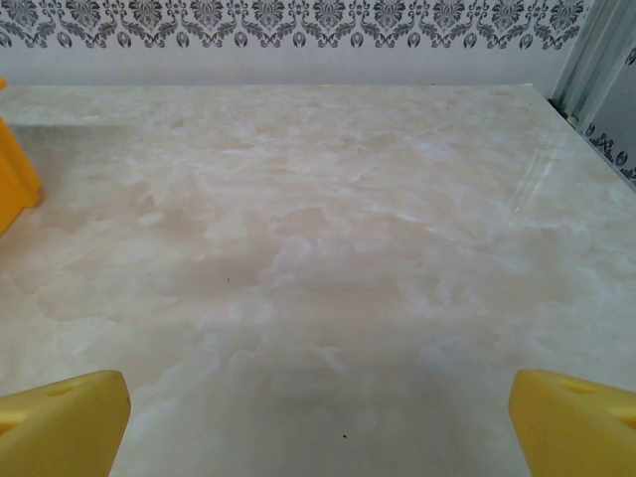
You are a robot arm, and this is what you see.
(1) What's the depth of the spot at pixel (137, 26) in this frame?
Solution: about 39cm
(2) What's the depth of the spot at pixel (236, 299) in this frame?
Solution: about 22cm
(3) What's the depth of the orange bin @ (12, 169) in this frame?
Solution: about 25cm
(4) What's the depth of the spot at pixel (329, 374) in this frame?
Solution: about 19cm
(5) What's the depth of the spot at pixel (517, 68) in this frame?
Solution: about 43cm
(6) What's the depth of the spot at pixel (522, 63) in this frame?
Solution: about 42cm
